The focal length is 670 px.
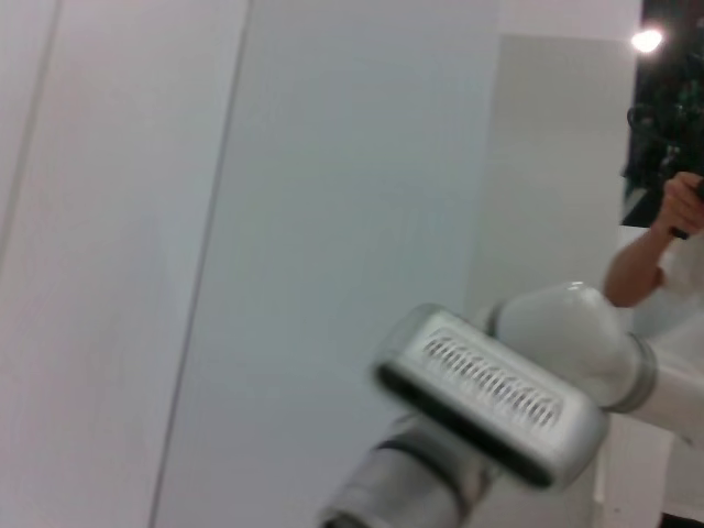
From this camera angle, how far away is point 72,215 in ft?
2.296

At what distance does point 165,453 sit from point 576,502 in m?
1.361

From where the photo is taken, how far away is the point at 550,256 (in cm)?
197.6

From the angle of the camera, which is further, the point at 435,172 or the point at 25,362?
the point at 435,172

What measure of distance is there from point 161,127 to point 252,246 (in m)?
0.222

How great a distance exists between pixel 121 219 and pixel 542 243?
146.5cm

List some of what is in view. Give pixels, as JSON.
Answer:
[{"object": "person", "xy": [661, 243]}]

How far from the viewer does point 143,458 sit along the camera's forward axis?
0.888 meters

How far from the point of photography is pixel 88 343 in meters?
0.748

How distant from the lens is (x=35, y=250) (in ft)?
2.134

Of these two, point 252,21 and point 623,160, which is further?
point 623,160

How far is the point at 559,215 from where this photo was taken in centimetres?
200.0

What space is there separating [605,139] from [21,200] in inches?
71.41

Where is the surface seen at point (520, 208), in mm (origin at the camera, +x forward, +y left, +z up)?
(2010, -527, 176)

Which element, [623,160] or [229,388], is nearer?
[229,388]

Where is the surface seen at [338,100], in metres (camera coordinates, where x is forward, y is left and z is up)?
(1.029, 0.010, 0.256)

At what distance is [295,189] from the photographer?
100.2 centimetres

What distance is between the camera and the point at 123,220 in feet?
2.595
